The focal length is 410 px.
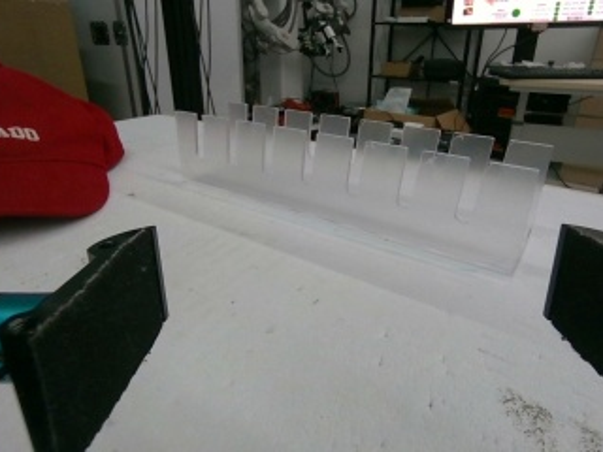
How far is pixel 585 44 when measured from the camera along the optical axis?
2061mm

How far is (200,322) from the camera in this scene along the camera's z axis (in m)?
0.204

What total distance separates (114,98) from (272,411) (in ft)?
8.247

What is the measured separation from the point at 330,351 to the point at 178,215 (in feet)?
0.607

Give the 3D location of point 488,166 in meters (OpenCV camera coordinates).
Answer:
(0.108, -0.034, 0.234)

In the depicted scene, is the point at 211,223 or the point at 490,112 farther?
the point at 490,112

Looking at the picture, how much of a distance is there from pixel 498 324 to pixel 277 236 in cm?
15.1

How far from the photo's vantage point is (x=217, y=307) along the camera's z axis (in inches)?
8.47

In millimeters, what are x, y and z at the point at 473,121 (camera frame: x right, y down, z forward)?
(1126, -683, 2640)

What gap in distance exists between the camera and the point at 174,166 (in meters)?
0.436

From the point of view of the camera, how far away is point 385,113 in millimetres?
2533

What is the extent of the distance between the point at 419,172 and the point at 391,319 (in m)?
0.099

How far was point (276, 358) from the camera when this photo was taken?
0.181 meters

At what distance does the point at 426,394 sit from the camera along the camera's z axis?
0.534ft

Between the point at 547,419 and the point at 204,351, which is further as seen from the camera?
the point at 204,351

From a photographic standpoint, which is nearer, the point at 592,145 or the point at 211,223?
the point at 211,223

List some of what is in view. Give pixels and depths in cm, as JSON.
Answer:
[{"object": "cap", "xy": [8, 153], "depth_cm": 32.2}, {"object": "frosted slotted rack", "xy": [355, 179], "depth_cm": 29.1}]

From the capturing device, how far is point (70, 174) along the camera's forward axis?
13.16 inches
